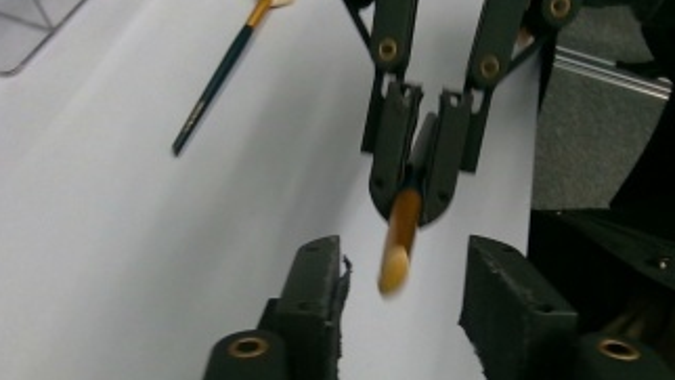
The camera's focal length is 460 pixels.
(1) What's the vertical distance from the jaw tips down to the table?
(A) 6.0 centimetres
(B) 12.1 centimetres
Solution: (B)
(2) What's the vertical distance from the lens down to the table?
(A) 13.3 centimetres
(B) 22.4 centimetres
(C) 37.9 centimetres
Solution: (B)
